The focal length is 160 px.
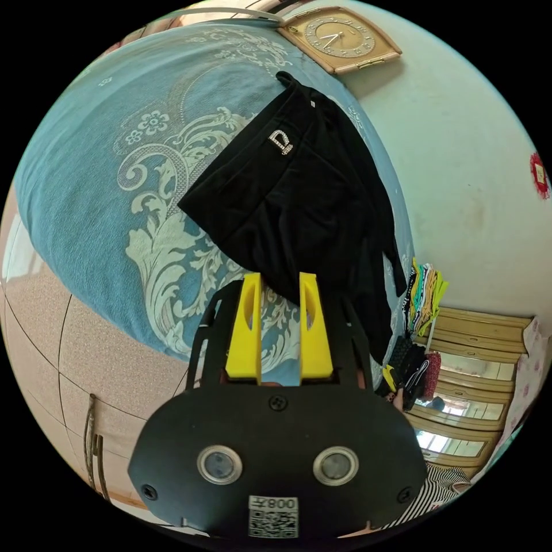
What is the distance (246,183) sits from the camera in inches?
8.27

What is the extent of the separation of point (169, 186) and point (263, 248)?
0.518 feet

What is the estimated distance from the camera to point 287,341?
12.03 inches

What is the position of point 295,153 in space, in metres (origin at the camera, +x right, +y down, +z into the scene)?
(0.035, -0.249, 0.259)

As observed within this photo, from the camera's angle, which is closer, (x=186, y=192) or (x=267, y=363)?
(x=186, y=192)

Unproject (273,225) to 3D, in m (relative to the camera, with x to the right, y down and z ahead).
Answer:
(-0.005, -0.084, 0.238)

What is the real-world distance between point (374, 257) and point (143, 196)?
0.602 meters

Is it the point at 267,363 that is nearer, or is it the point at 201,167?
the point at 201,167

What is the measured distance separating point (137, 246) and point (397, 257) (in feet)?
3.077

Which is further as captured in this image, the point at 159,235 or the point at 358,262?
the point at 358,262

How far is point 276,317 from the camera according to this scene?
28.6 centimetres

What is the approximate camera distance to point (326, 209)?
0.323 meters

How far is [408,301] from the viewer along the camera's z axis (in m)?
1.052

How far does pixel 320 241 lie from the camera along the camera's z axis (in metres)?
0.312

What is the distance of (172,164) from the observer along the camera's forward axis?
157 mm

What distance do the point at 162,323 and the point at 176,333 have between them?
2.4 cm

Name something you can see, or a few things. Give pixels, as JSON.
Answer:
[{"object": "blue bedspread", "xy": [86, 172]}]

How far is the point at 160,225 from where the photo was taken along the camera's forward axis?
6.42 inches
